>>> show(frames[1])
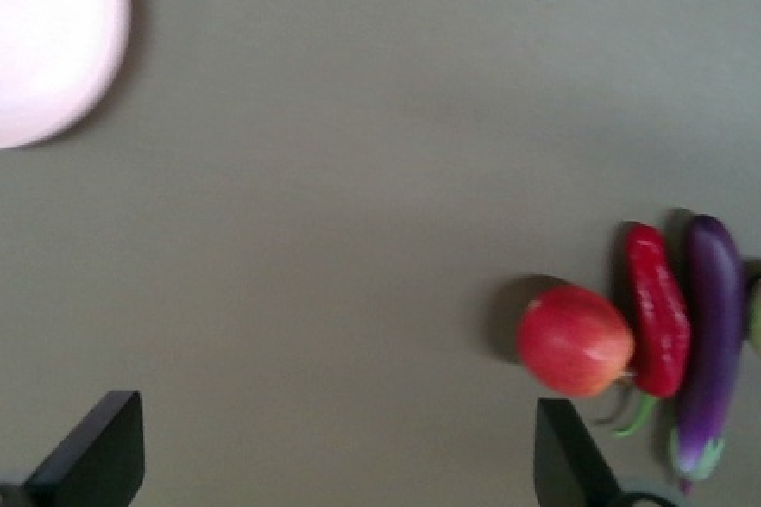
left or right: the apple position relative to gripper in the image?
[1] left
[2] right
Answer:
2
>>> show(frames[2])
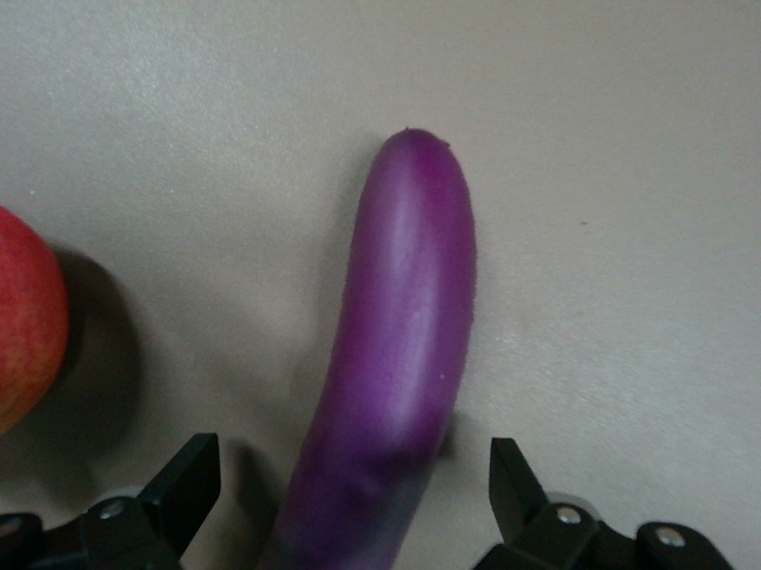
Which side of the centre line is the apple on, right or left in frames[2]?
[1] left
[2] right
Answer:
1
